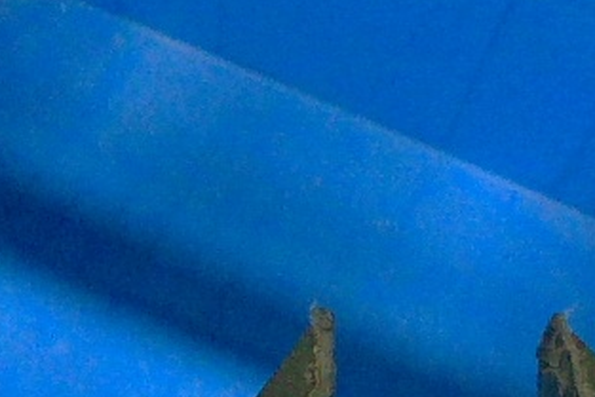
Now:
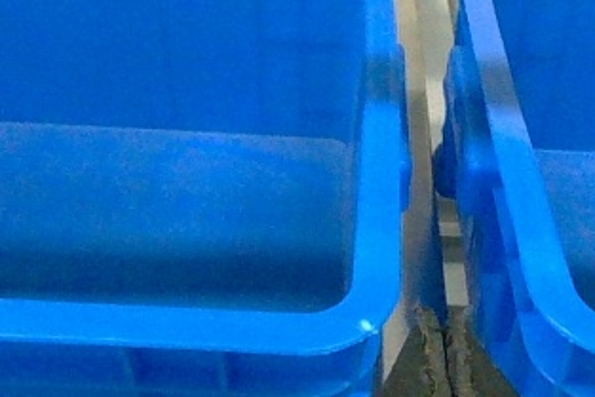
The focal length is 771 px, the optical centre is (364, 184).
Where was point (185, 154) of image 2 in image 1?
[447, 194]
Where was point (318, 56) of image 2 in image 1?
out of view
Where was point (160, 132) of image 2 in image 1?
[421, 147]
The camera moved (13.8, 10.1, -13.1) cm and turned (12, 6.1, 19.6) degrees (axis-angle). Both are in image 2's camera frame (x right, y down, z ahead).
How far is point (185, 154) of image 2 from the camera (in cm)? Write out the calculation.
Match in image 1: (447, 194)
Lens distortion: small
With the camera's turn undone = (447, 194) rotated by (-12, -6.1, -19.6) degrees = (393, 340)
Parallax in x = 393 - 185 = 208 px
Pixels from centre = 393 - 364 = 29 px
Depth = (focal length · move right - pixels from centre · move ahead) / parallax = (771 · 13.8 - 29 · (-13.1)) / 208 = (10639.8 - (-379.9)) / 208 = 11019.7 / 208 = 53.0 cm
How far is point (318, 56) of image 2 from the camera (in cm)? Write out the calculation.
Match in image 1: out of view, so can't triangulate
Depth ≈ 50.3 cm
